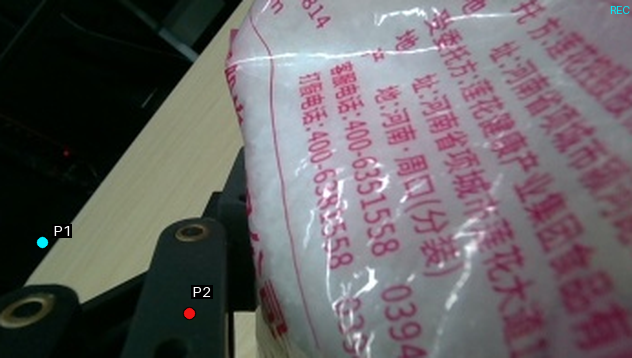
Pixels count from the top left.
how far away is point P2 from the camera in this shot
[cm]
6
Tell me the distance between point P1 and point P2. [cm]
158
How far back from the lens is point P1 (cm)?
133
